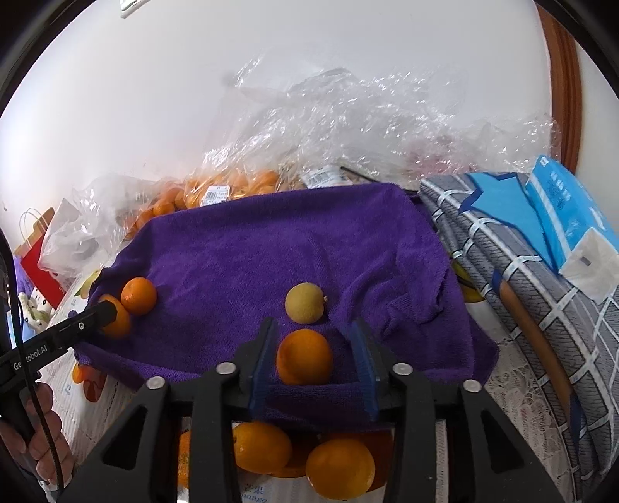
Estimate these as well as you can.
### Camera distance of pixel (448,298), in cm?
~12.4 centimeters

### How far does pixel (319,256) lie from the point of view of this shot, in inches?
~8.3 inches

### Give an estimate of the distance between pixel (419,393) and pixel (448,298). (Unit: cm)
~7.8 centimeters

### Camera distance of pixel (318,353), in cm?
~12.0 centimeters

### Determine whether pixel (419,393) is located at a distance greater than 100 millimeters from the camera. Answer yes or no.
No

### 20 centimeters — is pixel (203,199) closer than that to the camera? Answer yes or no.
No

